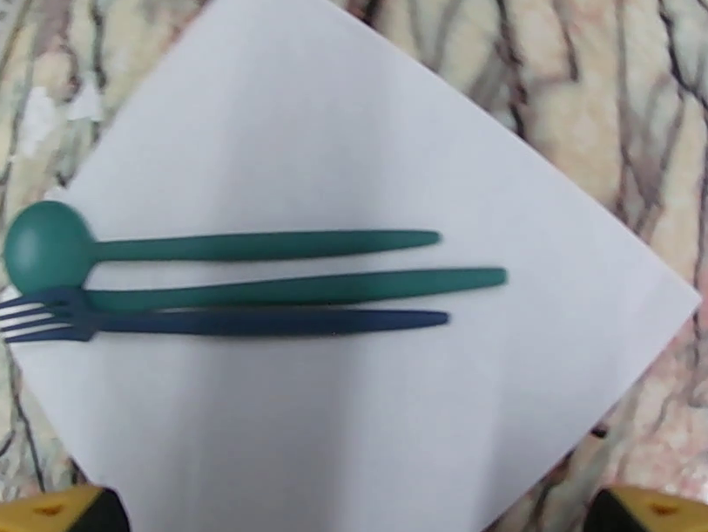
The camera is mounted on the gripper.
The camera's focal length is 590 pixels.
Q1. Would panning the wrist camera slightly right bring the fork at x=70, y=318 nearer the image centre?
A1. no

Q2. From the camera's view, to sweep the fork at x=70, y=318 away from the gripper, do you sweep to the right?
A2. no

